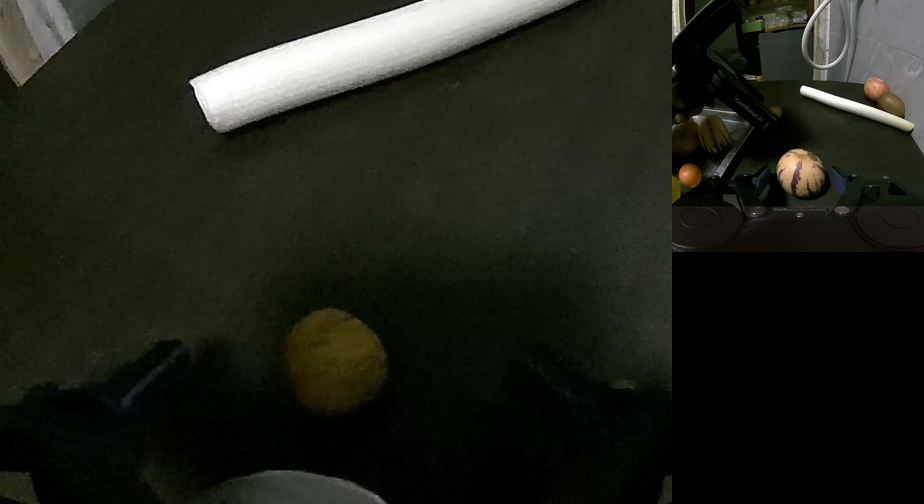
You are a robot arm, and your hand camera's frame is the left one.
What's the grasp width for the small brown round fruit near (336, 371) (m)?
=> 0.026 m
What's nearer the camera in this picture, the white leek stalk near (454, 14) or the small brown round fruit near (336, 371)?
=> the small brown round fruit
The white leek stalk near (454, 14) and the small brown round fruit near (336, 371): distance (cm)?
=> 13.3 cm
